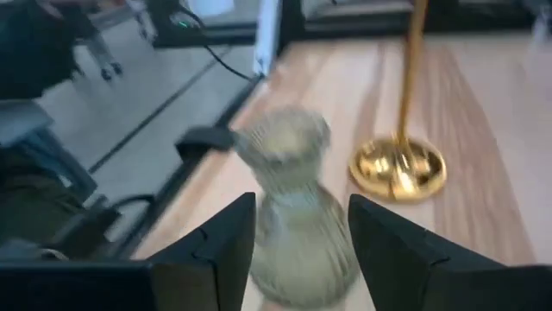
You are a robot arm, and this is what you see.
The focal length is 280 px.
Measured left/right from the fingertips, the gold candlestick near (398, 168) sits 6.9 cm right.
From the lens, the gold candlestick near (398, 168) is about 18.5 cm away.
